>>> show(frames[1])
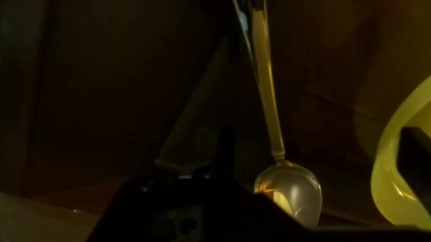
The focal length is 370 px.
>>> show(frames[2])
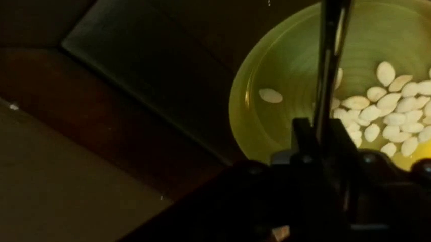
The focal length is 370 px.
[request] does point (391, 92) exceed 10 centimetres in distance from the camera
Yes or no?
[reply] Yes.
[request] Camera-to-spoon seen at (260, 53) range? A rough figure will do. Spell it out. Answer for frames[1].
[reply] Fifteen centimetres.
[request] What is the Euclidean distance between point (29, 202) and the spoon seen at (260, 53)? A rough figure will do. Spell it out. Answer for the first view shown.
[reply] Twenty-one centimetres.
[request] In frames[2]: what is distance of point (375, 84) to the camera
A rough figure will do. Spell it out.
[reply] Twenty-six centimetres.
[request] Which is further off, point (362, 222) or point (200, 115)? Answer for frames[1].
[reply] Point (362, 222).
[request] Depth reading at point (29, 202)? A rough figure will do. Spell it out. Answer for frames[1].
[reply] Twenty-seven centimetres.
